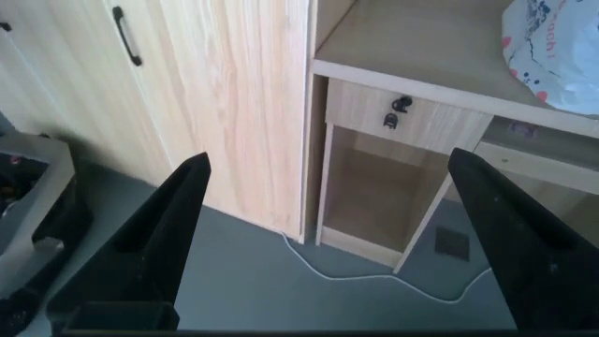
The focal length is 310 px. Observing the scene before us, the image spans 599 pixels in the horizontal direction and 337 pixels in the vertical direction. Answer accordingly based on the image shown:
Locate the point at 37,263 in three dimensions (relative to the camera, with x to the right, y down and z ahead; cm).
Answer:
(-69.2, 23.3, 82.0)

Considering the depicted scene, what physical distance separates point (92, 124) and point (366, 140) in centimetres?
86.9

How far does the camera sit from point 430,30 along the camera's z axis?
0.605 m

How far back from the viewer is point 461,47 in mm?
562

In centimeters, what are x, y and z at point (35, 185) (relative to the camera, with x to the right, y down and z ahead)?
(-77.0, 3.0, 90.0)

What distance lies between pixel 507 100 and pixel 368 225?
0.558 metres

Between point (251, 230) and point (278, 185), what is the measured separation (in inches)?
12.01

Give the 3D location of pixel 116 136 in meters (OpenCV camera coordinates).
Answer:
(-0.548, -0.118, 0.925)

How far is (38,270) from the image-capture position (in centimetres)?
83.1

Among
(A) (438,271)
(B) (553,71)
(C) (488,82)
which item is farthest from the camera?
(A) (438,271)

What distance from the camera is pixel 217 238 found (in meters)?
1.018

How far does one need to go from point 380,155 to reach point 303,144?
50.3 centimetres

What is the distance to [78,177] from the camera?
1147mm

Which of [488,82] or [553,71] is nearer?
[553,71]

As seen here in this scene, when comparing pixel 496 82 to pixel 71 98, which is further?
pixel 71 98

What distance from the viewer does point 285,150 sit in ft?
2.306

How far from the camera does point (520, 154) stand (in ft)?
1.744

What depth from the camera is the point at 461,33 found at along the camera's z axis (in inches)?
23.58

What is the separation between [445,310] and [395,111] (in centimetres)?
67.4

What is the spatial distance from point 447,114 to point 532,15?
184mm

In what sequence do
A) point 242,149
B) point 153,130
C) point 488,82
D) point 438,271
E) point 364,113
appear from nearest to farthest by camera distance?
point 488,82 → point 364,113 → point 242,149 → point 153,130 → point 438,271

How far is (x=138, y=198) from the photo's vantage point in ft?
3.587

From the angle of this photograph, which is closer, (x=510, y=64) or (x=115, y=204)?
(x=510, y=64)
